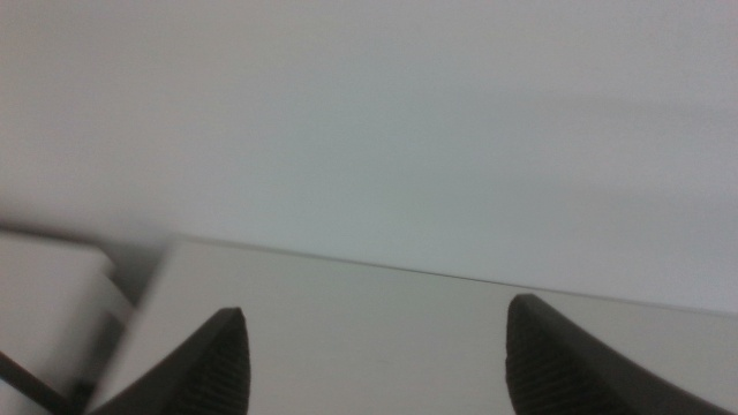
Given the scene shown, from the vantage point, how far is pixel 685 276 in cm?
53.1

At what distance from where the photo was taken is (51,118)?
0.52m

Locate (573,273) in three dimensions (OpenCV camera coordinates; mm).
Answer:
(219, 71, 561)

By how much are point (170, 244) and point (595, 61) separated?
20.79 inches

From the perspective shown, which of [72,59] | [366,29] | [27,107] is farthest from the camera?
[27,107]

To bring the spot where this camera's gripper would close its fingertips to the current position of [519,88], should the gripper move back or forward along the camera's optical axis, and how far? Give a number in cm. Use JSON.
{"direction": "forward", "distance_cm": 27.4}

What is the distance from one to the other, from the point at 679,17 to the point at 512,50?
103mm

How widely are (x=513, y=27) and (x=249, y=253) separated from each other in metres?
0.40

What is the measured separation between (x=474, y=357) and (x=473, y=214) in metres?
0.14

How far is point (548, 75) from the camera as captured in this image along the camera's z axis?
1.249 feet

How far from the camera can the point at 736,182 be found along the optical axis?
428 mm

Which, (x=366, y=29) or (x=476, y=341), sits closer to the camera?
(x=366, y=29)

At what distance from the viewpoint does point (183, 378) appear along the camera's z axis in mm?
86

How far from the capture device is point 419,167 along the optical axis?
0.48m

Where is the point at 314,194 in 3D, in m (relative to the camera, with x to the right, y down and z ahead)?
(-0.056, -0.014, 0.534)

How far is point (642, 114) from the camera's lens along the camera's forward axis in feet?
1.29

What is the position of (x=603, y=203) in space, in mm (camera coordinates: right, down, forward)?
(212, -4, 473)

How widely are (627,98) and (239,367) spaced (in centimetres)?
36.8

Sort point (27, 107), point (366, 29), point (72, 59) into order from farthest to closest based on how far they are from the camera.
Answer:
point (27, 107) → point (72, 59) → point (366, 29)

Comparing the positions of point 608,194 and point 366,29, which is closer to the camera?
point 366,29

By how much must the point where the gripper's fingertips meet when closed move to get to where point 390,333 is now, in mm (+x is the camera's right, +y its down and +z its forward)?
(18, 101, 429)

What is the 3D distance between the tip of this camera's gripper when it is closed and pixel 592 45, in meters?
0.32

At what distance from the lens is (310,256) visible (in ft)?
2.03

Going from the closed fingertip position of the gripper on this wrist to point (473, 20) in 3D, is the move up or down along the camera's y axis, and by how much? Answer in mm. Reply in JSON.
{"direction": "up", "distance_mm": 160}

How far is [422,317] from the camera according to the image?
1.838 ft

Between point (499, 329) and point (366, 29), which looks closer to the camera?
point (366, 29)

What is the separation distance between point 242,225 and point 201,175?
0.08 metres
